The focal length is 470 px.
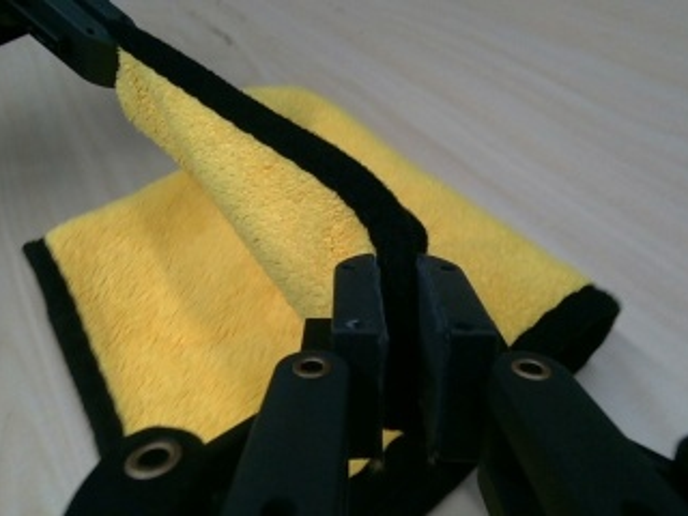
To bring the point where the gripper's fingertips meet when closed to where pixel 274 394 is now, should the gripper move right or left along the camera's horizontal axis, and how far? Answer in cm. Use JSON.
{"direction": "left", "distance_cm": 1.9}

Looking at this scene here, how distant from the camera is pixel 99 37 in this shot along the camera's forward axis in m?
0.182

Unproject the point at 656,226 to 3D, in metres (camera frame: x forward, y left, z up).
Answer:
(0.183, -0.124, 0.012)

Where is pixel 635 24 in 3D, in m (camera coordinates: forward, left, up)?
(0.270, -0.171, 0.137)

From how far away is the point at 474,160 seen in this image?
0.738 ft

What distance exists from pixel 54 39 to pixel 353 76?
0.162 meters

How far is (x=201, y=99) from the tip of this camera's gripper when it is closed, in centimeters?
8.9

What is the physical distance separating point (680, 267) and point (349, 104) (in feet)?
0.602

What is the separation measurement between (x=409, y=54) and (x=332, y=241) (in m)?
0.226

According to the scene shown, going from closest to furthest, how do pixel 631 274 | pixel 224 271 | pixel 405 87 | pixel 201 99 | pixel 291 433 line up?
pixel 291 433 → pixel 201 99 → pixel 631 274 → pixel 224 271 → pixel 405 87

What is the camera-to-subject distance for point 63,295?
0.214 metres

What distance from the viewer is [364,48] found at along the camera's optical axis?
1.015 ft

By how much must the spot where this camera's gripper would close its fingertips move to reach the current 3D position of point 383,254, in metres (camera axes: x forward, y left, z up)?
(-0.015, 0.001, 0.007)

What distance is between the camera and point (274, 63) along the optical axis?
319mm

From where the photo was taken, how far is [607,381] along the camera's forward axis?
0.150 meters

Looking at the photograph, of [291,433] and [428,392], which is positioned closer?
[291,433]

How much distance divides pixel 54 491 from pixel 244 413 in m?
0.071

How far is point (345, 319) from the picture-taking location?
0.249 feet

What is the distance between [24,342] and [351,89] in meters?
0.216

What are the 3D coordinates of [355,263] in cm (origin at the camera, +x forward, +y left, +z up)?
(9.6, -0.2, -0.1)

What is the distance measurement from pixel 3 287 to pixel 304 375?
23.2 centimetres

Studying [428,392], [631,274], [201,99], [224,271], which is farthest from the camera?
[224,271]

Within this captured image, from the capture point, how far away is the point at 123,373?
0.184m

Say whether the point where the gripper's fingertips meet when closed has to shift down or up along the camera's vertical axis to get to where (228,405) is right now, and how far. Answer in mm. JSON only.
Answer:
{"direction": "down", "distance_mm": 46}

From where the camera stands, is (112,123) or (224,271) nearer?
(224,271)

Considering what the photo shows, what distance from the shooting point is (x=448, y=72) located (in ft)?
0.900

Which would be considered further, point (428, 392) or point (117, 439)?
point (117, 439)
